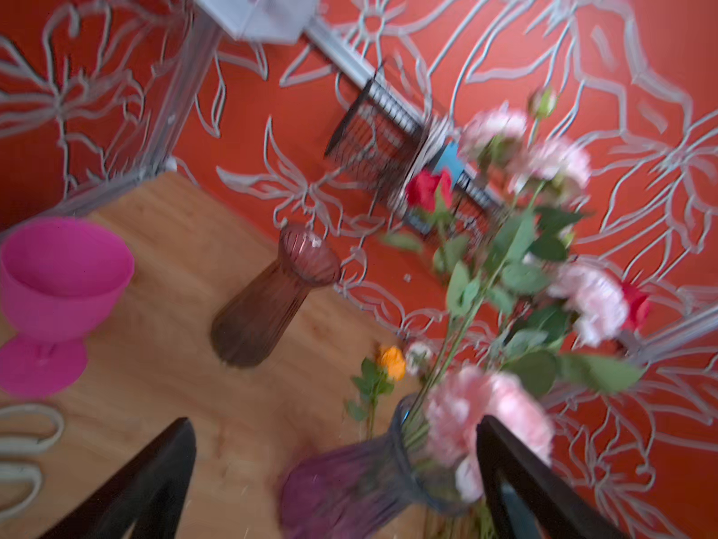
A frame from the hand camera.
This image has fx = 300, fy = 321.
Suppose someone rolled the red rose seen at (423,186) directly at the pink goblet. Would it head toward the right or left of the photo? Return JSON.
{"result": "left"}

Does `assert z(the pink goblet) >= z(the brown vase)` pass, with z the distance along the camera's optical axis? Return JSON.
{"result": "no"}

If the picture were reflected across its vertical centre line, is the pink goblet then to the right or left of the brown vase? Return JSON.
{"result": "right"}

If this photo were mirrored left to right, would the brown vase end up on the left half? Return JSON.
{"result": "no"}

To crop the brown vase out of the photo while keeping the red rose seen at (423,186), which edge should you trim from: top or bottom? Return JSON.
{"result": "bottom"}

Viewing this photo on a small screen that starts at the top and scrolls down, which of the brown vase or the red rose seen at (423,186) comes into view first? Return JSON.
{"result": "the red rose"}

